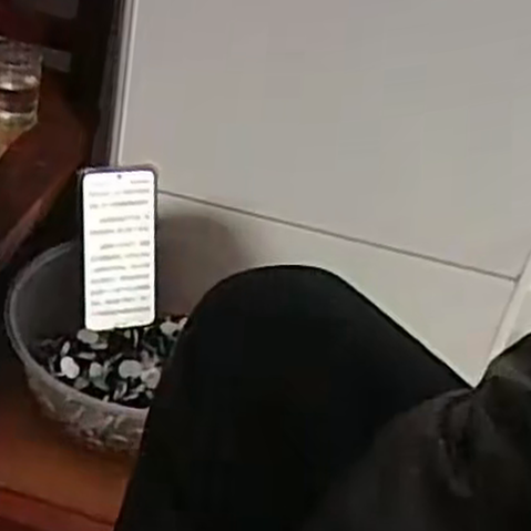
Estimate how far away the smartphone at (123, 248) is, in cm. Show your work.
Edge pixels: (119, 167), (124, 328)
Physical size across the view ≈ 15.5 cm
Size in pixels = √((124 − 119)² + (328 − 167)²) = 161 px
Focal length ≈ 870 px
Distance = focal length × physical size / size in pixels = 870 × 15.5 / 161 = 83.8 cm
